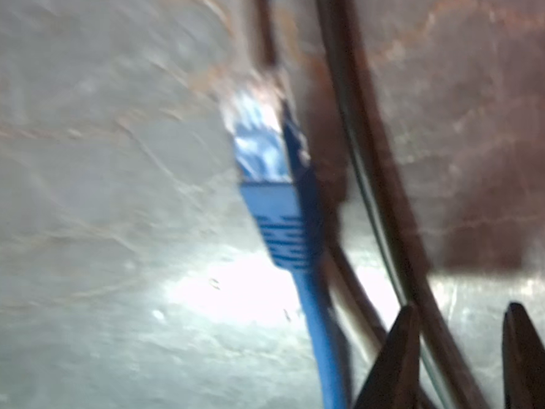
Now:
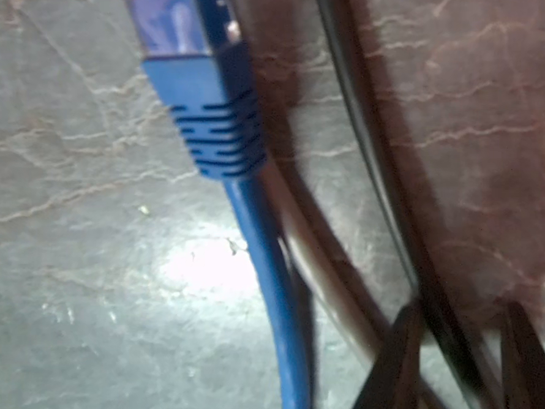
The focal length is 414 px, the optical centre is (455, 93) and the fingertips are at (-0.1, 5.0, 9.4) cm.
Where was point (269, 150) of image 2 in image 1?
[324, 240]
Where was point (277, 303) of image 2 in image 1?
[327, 365]
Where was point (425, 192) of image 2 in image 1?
[447, 269]
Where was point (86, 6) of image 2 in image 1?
[178, 124]
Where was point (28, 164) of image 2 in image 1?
[123, 247]
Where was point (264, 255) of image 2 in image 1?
[319, 326]
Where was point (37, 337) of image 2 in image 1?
[119, 390]
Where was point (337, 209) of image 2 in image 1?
[375, 283]
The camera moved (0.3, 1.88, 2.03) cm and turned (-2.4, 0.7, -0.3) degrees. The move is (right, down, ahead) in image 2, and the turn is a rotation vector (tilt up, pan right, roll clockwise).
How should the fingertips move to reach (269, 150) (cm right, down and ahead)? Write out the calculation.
Match in image 1: (324, 240)
Lens distortion: small, but non-square pixels can throw off triangulation
Depth ≈ 8.7 cm
Right of the camera = (x - centre x) · depth / focal length = (269 - 455) · 8.7 / 414 = -3.9 cm
Down from the camera = (y - centre y) · depth / focal length = (150 - 93) · 8.7 / 414 = 1.2 cm
From the fingertips = (right, down, depth) - fingertips = (-3.9, 1.2, 8.7) - (-0.1, 5.0, 9.4) = (-3.8, -3.8, -0.7) cm
Would the fingertips close on that exact spot? no
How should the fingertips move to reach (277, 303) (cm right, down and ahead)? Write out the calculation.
Match in image 1: (327, 365)
Lens distortion: small
With the camera's turn undone = (327, 365) rotated by (2.4, -0.7, 0.3) degrees = (323, 341)
Shift in x = 323 - 277 = 46 px
Pixels from centre = 323 - 455 = -132 px
Depth = (focal length · move right - pixels from centre · move ahead) / shift = (414 · 0.3 - (-132) · 2.03) / 46 = (124.2 - (-267.96)) / 46 = 392.16 / 46 = 8.5 cm
Right of the camera ≈ -3.7 cm
Down from the camera ≈ 4.1 cm
From the fingertips = (right, down, depth) - fingertips = (-3.7, 4.1, 8.5) - (-0.1, 5.0, 9.4) = (-3.6, -0.9, -0.9) cm
Would the fingertips close on that exact spot? maybe
